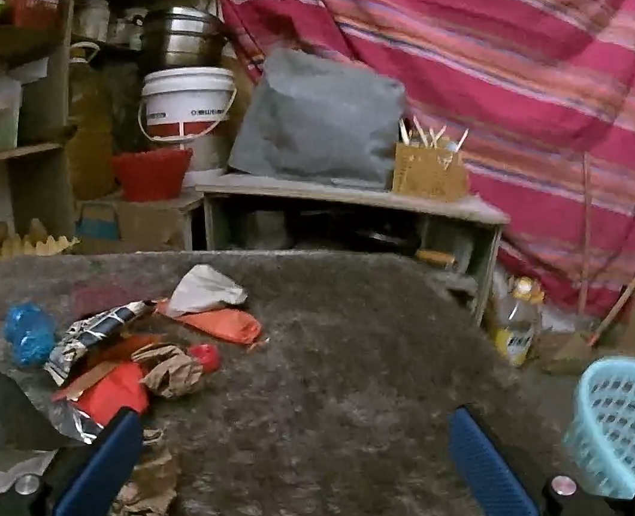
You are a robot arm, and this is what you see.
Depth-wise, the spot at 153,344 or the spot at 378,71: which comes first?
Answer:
the spot at 153,344
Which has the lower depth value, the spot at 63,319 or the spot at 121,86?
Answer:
the spot at 63,319
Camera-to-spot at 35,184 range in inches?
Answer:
30.9 inches
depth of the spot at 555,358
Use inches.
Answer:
45.3 inches
